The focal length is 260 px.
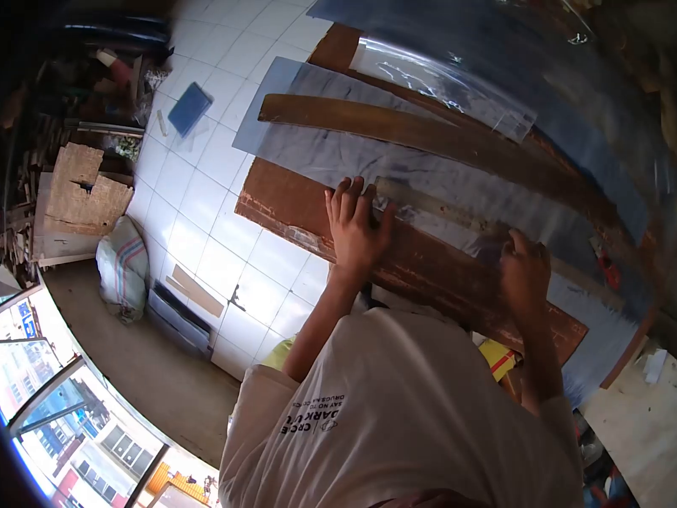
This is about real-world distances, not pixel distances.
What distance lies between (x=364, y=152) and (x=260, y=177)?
189 millimetres

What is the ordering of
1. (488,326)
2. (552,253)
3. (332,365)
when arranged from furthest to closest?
(488,326) → (552,253) → (332,365)

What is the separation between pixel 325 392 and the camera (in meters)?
0.25

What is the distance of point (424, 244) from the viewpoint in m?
0.43

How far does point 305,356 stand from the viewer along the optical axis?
372 millimetres

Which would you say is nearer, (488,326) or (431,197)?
(431,197)

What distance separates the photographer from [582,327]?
1.355 feet

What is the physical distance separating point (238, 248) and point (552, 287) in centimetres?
163.2

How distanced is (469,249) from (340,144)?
0.28 meters

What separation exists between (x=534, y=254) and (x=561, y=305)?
0.769 ft

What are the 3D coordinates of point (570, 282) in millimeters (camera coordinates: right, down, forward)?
(474, 57, 381)

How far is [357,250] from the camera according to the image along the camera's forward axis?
1.268 feet

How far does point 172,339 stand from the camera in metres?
1.81

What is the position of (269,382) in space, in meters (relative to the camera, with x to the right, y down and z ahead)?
(-0.101, 0.176, 0.326)

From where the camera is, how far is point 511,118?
1.057ft

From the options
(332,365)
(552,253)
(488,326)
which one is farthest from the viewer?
(488,326)

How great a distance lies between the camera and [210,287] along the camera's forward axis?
169.5cm

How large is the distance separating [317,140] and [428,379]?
1.254ft

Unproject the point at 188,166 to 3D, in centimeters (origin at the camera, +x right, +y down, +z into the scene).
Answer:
(-105.5, -59.8, 152.4)

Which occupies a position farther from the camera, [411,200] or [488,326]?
[488,326]

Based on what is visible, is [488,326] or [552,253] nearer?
[552,253]

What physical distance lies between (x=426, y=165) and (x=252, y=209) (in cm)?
31.1

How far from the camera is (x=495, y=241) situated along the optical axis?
0.40 m
